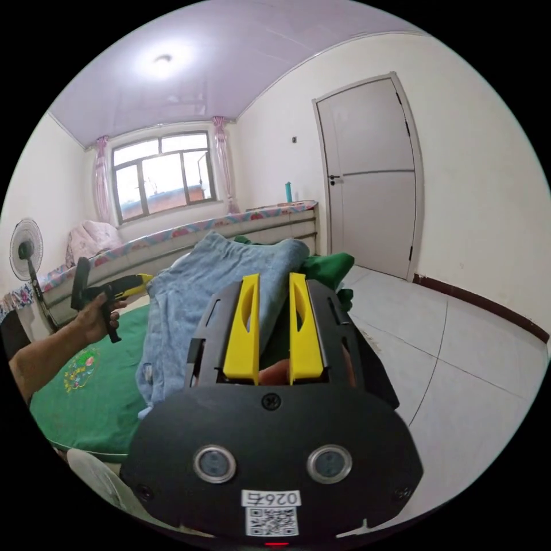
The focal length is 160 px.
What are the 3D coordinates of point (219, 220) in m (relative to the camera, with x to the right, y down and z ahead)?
(-0.704, -0.706, 1.818)

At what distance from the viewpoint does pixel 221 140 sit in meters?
3.05

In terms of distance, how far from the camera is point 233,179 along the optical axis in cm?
374.5

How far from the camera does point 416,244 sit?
151.4cm

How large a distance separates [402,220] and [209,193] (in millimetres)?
4222

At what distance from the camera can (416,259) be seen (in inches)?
62.30

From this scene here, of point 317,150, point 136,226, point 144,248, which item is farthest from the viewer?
point 136,226

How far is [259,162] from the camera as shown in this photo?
10.157ft

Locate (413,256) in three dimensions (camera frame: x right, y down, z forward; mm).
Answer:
(1755, -275, 1605)

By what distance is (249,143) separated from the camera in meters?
3.05

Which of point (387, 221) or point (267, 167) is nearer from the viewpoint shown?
point (387, 221)

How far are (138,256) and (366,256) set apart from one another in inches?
118.62

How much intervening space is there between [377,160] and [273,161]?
6.898ft

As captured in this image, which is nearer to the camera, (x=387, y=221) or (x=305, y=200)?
(x=387, y=221)

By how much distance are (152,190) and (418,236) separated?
201.33 inches

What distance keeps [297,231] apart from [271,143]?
2.02 m

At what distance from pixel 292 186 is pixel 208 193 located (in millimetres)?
2343

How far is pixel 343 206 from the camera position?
2.15 m

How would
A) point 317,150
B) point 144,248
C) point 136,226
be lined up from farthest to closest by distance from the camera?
point 136,226, point 317,150, point 144,248

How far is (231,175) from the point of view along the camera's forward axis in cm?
361.9

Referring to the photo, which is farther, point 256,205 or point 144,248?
point 256,205

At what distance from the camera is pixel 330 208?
234.5 cm

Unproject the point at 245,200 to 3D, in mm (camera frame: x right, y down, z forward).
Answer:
(-837, -2099, 3991)
